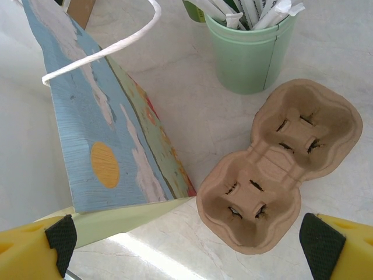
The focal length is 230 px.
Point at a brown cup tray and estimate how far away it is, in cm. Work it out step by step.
Pixel: (277, 175)
Endpoints: (220, 237), (334, 92)
Apparent span = sqrt((334 - 220)^2 + (237 - 92)^2) = 184 px
True span ≈ 21.1 cm
Depth = focal length * true span / apparent span = 230 * 21.1 / 184 = 26.4 cm
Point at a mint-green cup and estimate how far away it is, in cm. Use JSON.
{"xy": [250, 55], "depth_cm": 26.9}
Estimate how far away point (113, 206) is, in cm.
13.4
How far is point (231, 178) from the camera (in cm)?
29.3
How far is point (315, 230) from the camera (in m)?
0.083
